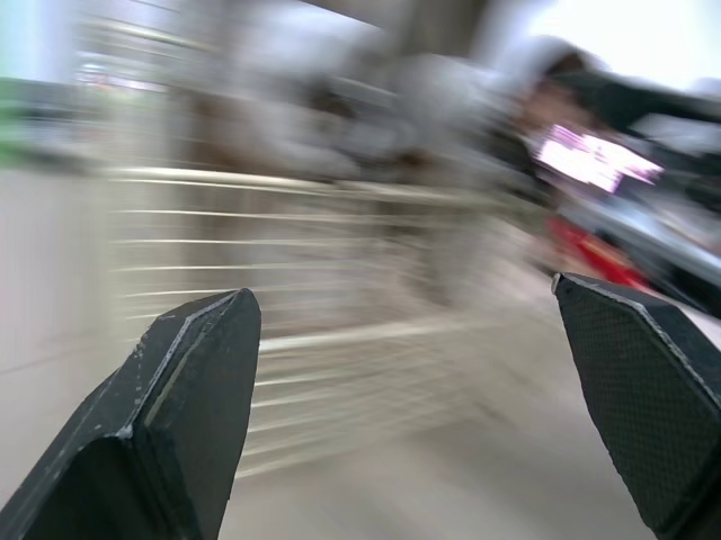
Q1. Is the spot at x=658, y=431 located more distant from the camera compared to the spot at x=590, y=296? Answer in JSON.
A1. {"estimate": false}

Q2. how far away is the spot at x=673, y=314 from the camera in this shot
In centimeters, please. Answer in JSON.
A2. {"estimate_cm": 7.1}

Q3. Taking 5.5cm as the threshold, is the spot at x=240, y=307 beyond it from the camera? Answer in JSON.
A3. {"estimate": true}

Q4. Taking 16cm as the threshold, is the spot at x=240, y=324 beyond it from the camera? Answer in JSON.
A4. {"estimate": false}

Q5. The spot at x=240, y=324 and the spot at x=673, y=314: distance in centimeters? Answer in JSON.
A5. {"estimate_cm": 7.4}

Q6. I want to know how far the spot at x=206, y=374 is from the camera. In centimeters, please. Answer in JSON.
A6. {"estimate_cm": 6.8}

